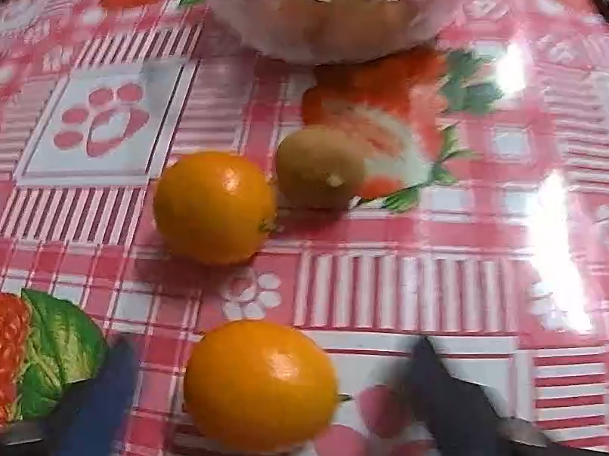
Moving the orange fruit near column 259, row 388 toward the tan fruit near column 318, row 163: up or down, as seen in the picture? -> up
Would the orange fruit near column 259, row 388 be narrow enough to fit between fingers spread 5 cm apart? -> yes
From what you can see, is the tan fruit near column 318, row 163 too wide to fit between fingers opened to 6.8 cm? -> no
